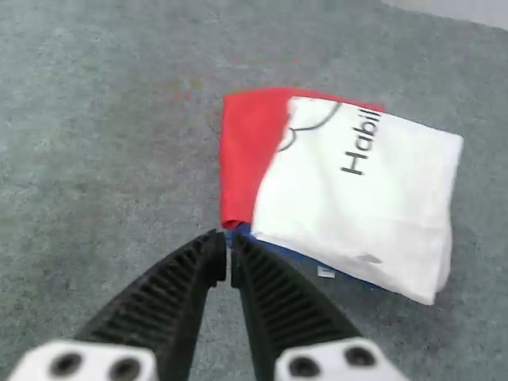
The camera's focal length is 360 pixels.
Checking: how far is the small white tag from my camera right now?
About 34.0 centimetres from the camera.
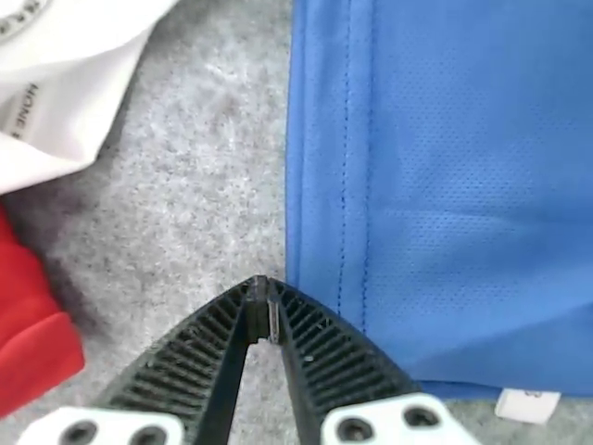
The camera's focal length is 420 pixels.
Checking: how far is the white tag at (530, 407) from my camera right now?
About 12.5 centimetres from the camera.
